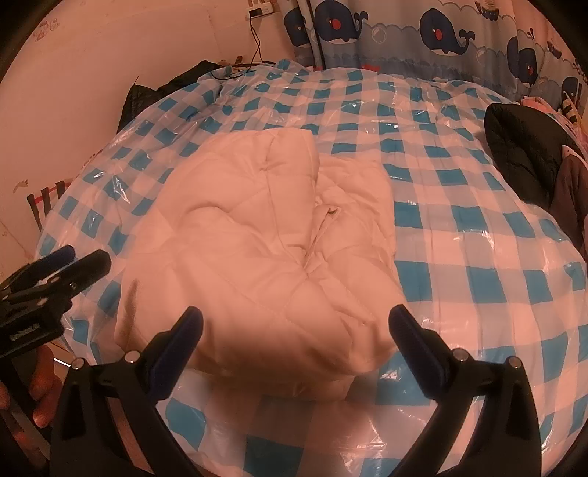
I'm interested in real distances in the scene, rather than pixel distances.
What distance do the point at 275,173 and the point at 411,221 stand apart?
20.6cm

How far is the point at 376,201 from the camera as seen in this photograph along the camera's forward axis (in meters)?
0.250

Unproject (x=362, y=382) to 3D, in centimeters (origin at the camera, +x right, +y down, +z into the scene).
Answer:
(6.3, 13.0, 17.6)

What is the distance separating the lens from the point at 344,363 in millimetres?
122

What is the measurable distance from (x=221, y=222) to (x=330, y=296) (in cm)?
11.0

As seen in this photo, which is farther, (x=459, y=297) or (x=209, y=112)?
(x=209, y=112)

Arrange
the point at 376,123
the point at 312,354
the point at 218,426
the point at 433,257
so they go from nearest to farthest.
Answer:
1. the point at 312,354
2. the point at 218,426
3. the point at 433,257
4. the point at 376,123

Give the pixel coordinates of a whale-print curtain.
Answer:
[404, 37]

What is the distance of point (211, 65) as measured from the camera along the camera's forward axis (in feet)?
2.218

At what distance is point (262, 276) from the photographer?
0.152 m

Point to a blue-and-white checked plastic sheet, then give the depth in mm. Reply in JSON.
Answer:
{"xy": [459, 235], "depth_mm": 258}

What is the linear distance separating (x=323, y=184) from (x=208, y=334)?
0.692ft

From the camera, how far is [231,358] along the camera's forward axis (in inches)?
4.91

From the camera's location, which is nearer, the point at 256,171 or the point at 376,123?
the point at 256,171

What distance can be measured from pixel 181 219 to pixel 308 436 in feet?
0.784

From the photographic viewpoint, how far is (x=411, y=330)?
7.9 centimetres

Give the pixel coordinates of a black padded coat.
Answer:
[522, 147]

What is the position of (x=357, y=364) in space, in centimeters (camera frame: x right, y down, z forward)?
(3.9, 7.5, 12.3)

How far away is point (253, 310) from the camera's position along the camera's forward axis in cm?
13.4

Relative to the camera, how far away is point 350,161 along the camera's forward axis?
290 millimetres
